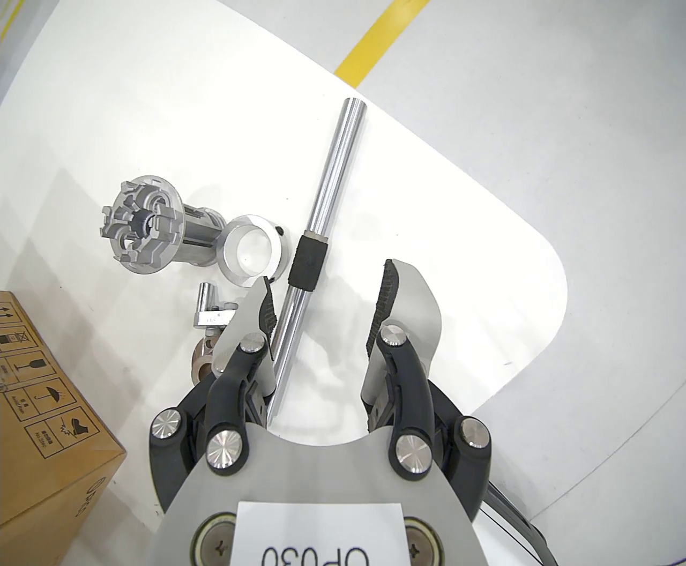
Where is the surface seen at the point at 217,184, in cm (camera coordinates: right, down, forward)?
(-8.5, -6.9, 19.4)

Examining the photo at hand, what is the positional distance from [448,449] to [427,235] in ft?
0.397

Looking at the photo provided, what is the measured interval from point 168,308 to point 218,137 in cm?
14.0

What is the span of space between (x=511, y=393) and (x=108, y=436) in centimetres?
91.7

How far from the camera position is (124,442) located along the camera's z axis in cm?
21.2

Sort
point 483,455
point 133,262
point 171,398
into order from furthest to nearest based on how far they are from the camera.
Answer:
1. point 171,398
2. point 133,262
3. point 483,455

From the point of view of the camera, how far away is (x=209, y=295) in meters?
0.188

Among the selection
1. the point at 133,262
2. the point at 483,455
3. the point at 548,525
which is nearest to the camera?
the point at 483,455

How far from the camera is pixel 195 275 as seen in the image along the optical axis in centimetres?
19.7

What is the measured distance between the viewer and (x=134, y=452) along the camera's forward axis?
0.690 ft

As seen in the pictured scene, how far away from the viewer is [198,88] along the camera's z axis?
0.201 m

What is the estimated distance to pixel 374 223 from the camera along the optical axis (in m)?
0.166

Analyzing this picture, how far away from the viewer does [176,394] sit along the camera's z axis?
0.199m

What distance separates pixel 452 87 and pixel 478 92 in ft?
0.276

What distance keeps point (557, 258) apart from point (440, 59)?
0.958 meters

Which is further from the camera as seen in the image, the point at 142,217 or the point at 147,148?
the point at 147,148

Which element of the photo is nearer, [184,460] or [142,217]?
[184,460]

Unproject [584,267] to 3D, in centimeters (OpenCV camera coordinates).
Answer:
(73.6, -1.9, 67.0)

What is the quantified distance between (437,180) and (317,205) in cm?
7.9

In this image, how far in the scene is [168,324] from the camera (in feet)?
0.663

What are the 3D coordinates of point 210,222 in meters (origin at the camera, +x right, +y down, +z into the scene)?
(-0.082, -0.036, 0.178)

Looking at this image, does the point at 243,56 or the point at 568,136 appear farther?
the point at 568,136

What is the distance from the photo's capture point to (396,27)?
81.4 centimetres
